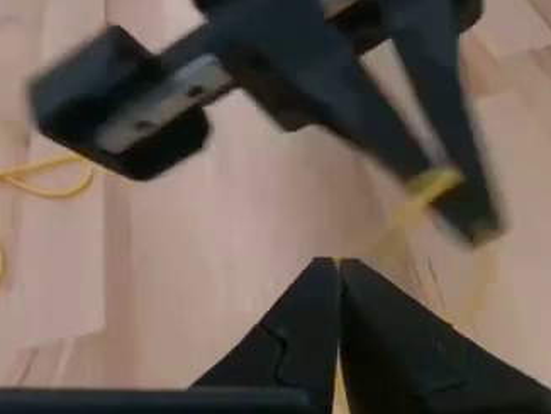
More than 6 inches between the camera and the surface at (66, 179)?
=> yes
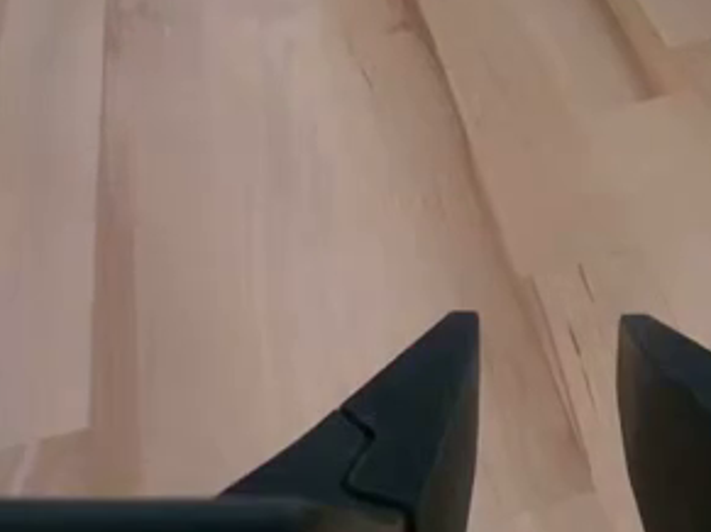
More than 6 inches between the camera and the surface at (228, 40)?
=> yes
